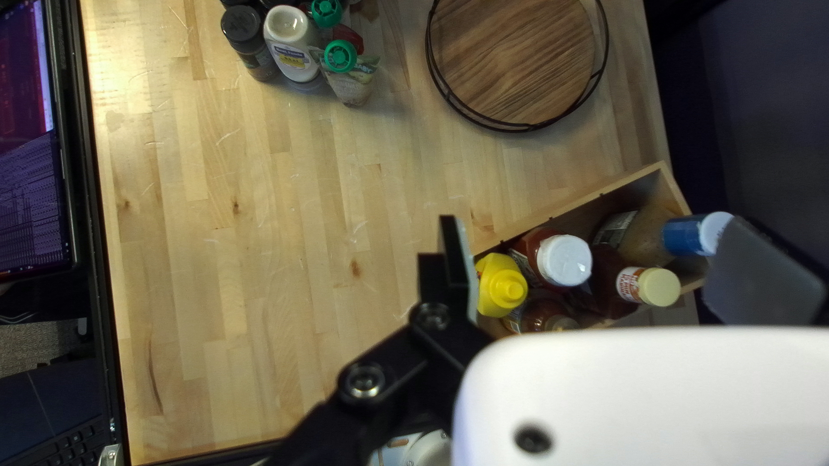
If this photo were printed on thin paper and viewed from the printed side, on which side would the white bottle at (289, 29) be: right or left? left
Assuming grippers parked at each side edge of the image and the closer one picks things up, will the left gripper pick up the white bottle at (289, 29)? yes
